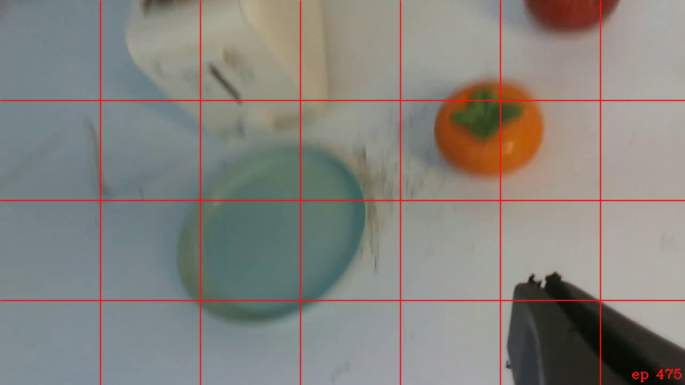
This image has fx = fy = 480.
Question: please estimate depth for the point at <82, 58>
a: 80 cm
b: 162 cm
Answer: a

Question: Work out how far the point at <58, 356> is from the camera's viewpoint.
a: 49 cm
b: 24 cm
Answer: a

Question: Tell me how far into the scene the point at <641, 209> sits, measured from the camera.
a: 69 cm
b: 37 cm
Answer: b

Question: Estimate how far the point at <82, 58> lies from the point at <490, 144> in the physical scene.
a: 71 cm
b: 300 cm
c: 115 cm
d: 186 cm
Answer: a

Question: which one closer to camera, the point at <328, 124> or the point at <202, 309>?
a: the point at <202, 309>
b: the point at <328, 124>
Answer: a

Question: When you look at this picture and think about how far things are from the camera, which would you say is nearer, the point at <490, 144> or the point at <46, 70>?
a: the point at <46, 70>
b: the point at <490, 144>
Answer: b

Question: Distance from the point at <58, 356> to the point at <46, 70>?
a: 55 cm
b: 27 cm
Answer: a

